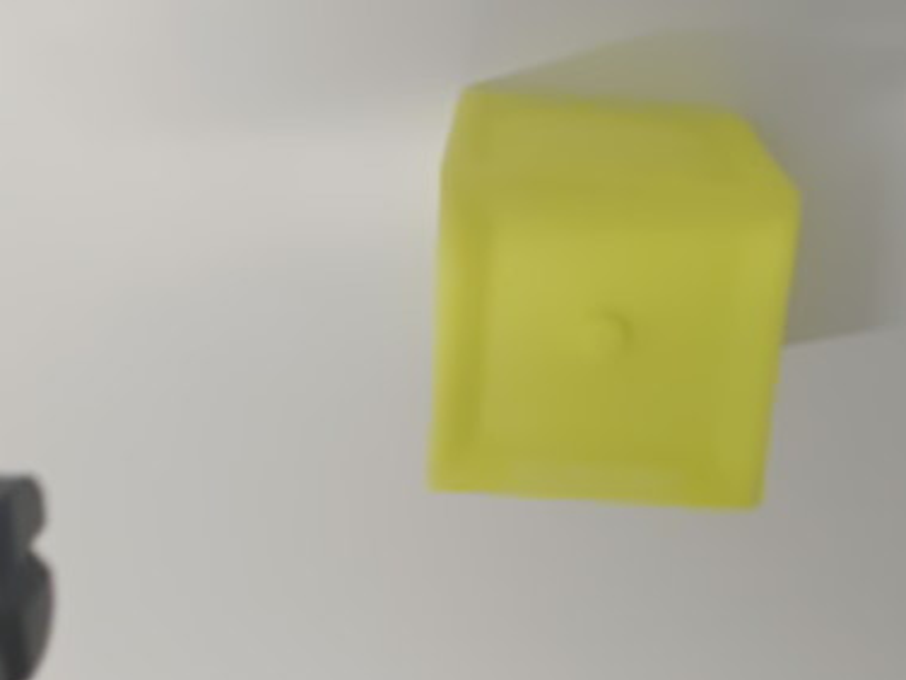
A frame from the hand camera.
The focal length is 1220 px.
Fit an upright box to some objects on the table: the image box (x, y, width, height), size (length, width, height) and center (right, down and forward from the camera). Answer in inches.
yellow cube: [429, 87, 371, 419]; [2.2, 2.1, 2.0]; [1.0, -0.4, 8.4] in

